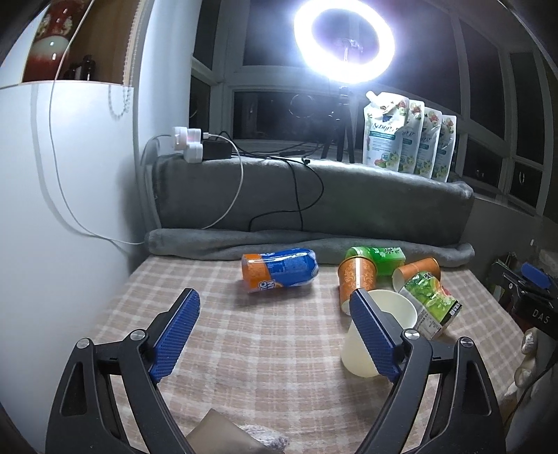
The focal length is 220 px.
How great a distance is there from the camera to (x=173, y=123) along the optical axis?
0.55 metres

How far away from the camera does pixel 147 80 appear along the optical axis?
360 millimetres

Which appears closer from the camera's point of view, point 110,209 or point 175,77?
point 110,209

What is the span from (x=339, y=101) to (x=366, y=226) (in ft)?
1.01

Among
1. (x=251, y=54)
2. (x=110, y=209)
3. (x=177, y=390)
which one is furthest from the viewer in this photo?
(x=251, y=54)

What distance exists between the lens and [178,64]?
0.47 m

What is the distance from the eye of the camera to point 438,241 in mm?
458

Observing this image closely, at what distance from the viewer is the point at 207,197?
0.44m

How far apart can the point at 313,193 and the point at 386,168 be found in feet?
0.81

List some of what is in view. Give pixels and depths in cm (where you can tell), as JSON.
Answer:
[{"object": "cream paper cup", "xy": [398, 314]}, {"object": "white wall", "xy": [52, 209]}, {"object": "blue-orange bottle", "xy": [279, 272], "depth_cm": 33.5}]

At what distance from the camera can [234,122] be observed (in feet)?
3.55

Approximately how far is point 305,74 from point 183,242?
1.04 meters

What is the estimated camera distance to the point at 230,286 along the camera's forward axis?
0.37m

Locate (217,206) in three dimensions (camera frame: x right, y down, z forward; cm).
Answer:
(-12.4, -5.6, 44.8)

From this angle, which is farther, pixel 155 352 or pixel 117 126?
pixel 117 126

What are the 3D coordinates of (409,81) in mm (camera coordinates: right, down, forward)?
(823, -918, 872)

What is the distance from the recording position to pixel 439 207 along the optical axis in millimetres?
418

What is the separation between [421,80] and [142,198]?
1579 mm
